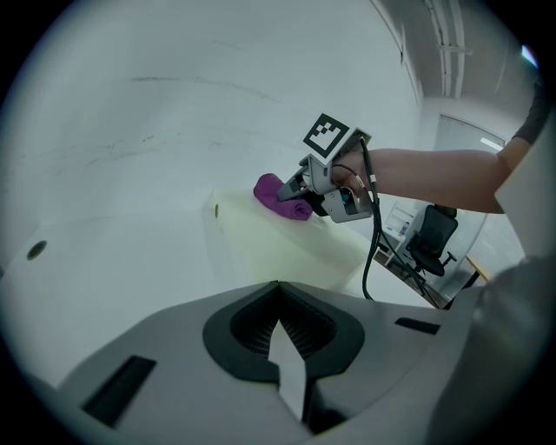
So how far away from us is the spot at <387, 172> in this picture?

About 14.4 cm from the camera.

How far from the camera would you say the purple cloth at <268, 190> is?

Looks like 29.0 cm.

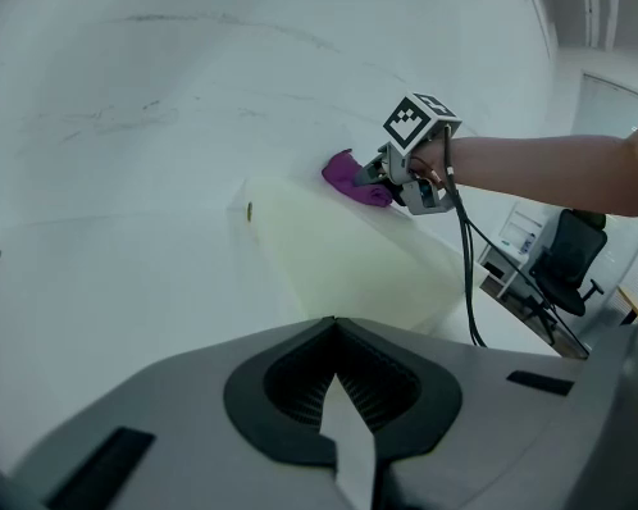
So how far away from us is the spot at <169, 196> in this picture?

About 27.8 cm from the camera.

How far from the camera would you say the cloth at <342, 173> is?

Looks like 34.7 cm.

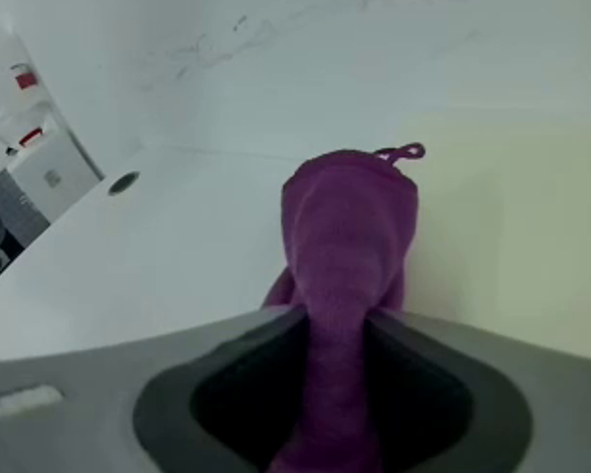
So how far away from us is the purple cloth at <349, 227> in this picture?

About 11.2 cm from the camera.

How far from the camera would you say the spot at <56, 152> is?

Looks like 100.9 cm.

